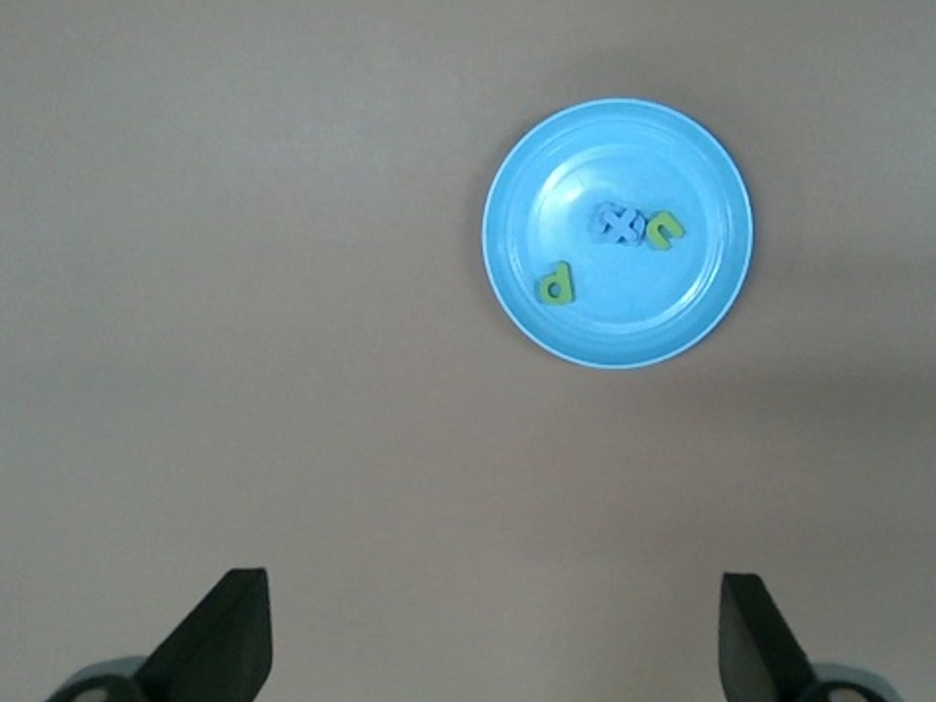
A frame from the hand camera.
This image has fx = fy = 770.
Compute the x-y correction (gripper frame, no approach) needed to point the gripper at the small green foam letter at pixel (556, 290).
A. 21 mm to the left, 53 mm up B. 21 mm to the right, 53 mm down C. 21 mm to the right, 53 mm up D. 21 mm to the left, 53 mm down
C.
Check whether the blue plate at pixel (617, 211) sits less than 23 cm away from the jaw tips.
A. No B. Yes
A.
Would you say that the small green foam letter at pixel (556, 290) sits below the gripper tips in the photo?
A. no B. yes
A.
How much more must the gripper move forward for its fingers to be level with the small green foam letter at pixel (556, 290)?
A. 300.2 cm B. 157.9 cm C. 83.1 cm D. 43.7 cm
D.
